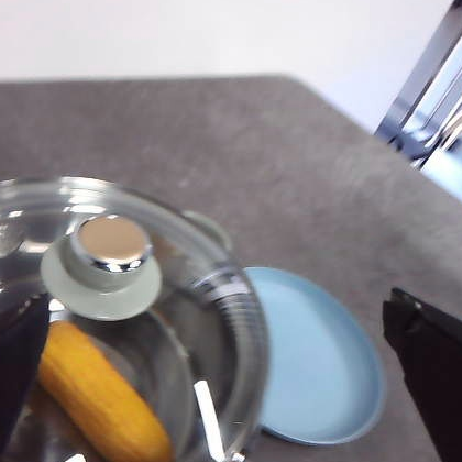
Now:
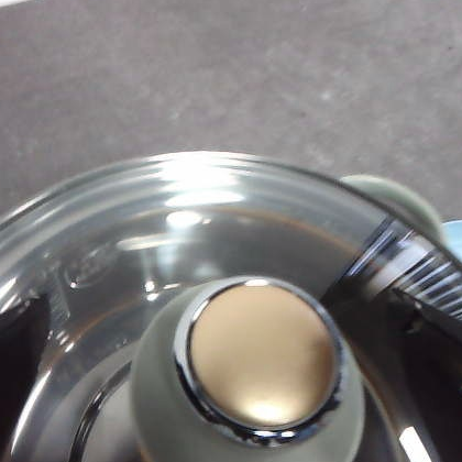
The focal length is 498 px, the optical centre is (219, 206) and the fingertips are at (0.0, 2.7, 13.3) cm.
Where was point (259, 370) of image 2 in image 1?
[112, 247]
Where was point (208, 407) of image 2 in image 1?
[87, 258]
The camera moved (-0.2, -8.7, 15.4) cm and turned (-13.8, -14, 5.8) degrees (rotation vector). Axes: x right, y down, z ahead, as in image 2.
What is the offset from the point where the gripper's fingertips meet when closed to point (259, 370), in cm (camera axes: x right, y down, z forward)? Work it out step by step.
In image 1: (112, 247)
Lens distortion: small
Corrected for the turn = (112, 247) rotated by (13.8, 14, -5.8) degrees = (234, 131)
Shift in y = 131 − 370 = -239 px
Pixels from centre = 131 − 206 = -75 px
Depth = (focal length × move down − pixels from centre × move ahead) ÷ shift = (498 × (-8.7) − (-75) × 15.4) ÷ (-239) = (-4332.6 − (-1155)) ÷ (-239) = -3177.6 ÷ (-239) = 13.3 cm
Right of the camera = (x − centre x) × depth ÷ focal length = (259 − 219) × 13.3 ÷ 498 = 1.1 cm
Down from the camera = (y − centre y) × depth ÷ focal length = (370 − 206) × 13.3 ÷ 498 = 4.4 cm
Offset = (right, down, depth) − fingertips = (1.1, 4.4, 13.3) − (0.0, 2.7, 13.3) = (1.1, 1.7, 0.0) cm
Between the fingers? maybe
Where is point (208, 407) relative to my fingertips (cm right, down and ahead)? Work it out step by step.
In image 1: (87, 258)
Lens distortion: small
Corrected for the turn = (87, 258) rotated by (13.8, 14, -5.8) degrees = (212, 144)
Shift in y = 144 − 407 = -263 px
Pixels from centre = 144 − 206 = -62 px
Depth = (focal length × move down − pixels from centre × move ahead) ÷ shift = (498 × (-8.7) − (-62) × 15.4) ÷ (-263) = (-4332.6 − (-954.8)) ÷ (-263) = -3377.8 ÷ (-263) = 12.8 cm
Right of the camera = (x − centre x) × depth ÷ focal length = (208 − 219) × 12.8 ÷ 498 = -0.3 cm
Down from the camera = (y − centre y) × depth ÷ focal length = (407 − 206) × 12.8 ÷ 498 = 5.2 cm
Offset = (right, down, depth) − fingertips = (-0.3, 5.2, 12.8) − (0.0, 2.7, 13.3) = (-0.3, 2.5, -0.5) cm
Between the fingers? no
